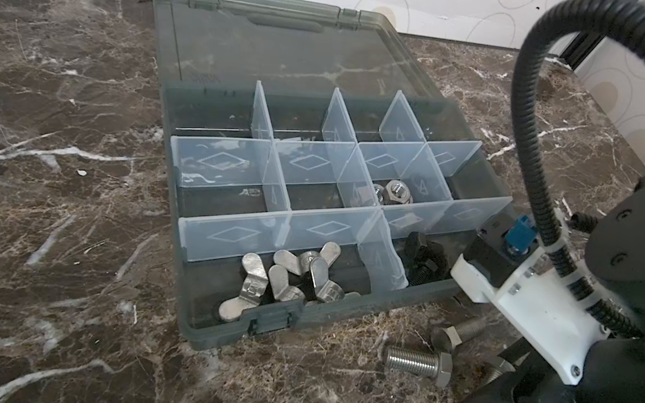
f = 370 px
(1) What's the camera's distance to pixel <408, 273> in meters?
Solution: 0.329 meters
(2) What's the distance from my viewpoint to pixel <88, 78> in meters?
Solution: 0.356 meters
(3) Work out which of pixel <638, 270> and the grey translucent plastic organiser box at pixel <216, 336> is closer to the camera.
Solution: pixel <638, 270>
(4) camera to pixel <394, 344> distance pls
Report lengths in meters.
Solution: 0.293 meters
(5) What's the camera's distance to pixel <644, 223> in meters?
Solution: 0.138 meters
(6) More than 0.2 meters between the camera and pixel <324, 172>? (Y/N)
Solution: Y
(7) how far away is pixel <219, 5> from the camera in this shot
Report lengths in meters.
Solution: 0.467 meters
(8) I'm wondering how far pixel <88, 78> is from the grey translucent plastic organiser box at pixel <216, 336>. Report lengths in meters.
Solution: 0.269 meters
